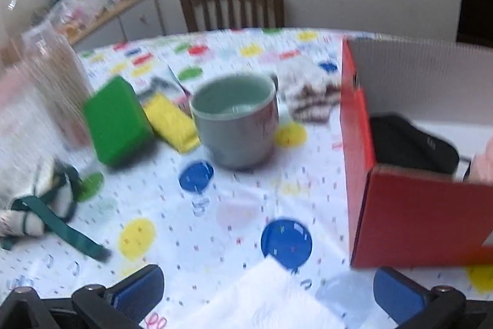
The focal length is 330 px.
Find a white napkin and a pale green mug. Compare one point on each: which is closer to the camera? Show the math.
White napkin: pixel (264, 319), depth ≈ 22.5 cm
Pale green mug: pixel (236, 127), depth ≈ 28.7 cm
Depths: 22.5 < 28.7
Answer: white napkin
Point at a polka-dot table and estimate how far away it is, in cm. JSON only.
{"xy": [234, 210], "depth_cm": 30.1}
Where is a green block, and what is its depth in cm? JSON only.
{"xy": [116, 125], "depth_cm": 34.5}
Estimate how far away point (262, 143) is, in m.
0.314
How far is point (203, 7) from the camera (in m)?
1.171
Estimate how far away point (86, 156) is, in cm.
38.8
